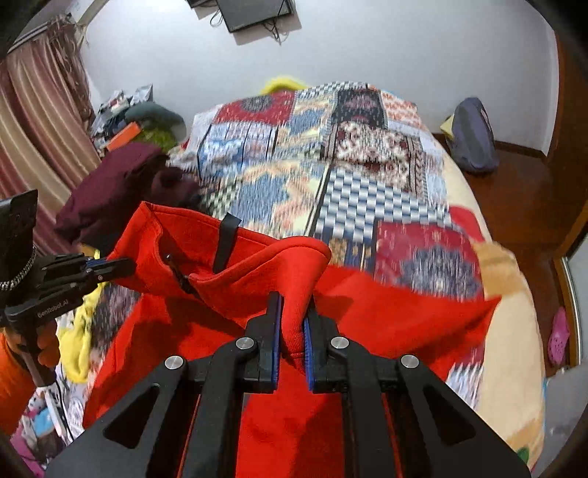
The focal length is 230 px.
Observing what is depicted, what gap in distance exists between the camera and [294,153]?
489 millimetres

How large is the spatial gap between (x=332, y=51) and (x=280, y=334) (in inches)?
56.87

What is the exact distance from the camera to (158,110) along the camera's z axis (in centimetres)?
127.2

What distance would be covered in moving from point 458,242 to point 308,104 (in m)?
0.583

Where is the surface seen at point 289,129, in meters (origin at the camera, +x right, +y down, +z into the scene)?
(0.009, -0.323, 0.585)

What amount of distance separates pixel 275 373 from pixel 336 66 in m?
1.467

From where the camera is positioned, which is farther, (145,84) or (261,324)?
(145,84)

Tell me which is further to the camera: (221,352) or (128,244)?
(128,244)

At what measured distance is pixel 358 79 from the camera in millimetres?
1041

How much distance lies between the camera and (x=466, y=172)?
94.6 centimetres

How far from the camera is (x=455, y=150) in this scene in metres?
0.954

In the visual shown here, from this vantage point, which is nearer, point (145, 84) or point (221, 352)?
point (221, 352)

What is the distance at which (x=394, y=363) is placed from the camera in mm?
63

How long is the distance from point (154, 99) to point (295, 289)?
2036mm

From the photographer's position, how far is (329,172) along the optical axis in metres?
0.385

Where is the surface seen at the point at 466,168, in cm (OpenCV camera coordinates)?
(102.1, -42.6, 92.1)

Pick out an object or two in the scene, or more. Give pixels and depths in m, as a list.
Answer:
- maroon garment [117, 184]: 0.283 m

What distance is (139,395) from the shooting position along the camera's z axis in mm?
44
